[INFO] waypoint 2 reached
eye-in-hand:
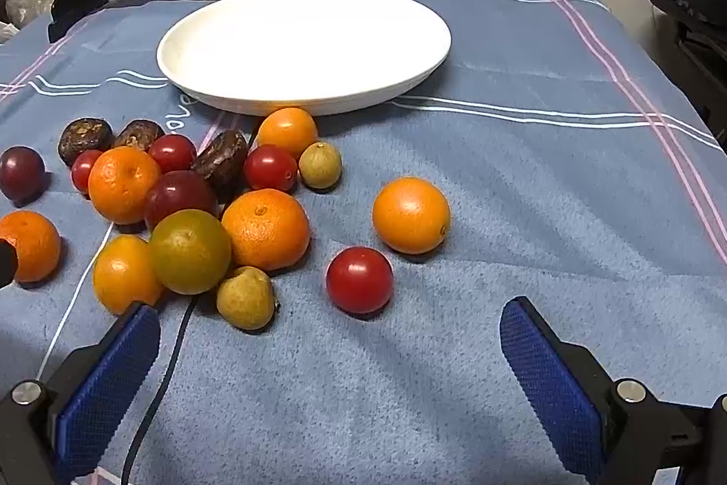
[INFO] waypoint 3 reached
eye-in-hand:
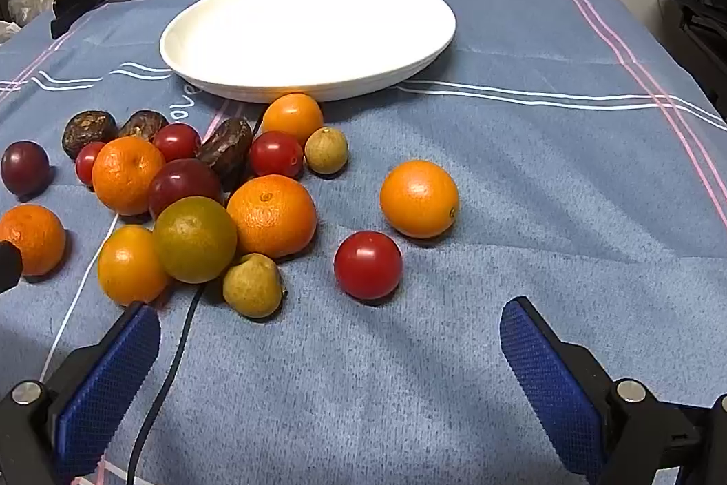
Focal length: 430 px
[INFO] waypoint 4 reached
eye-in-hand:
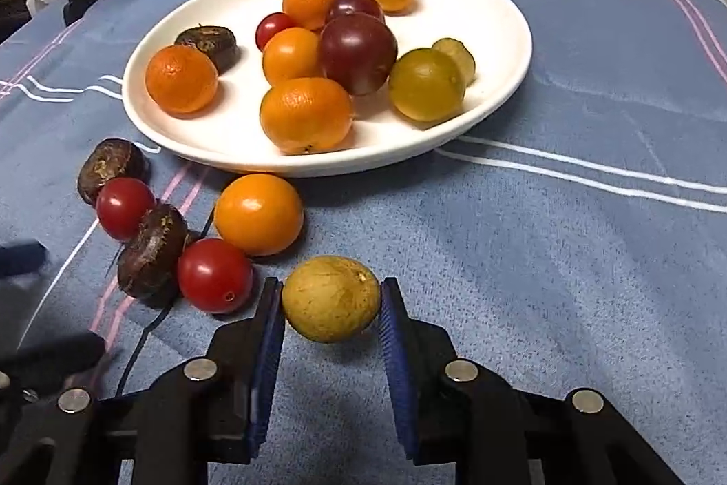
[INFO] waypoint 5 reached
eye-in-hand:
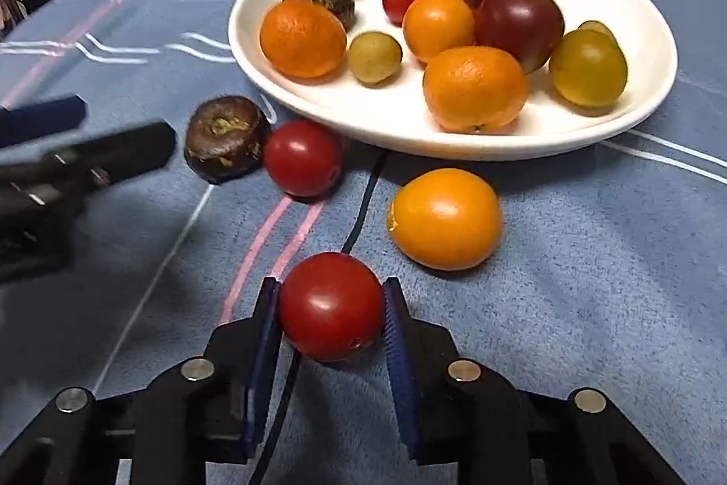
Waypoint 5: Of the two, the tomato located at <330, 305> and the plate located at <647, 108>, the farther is the plate.
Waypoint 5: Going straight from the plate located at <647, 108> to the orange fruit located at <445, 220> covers 0.100 metres.
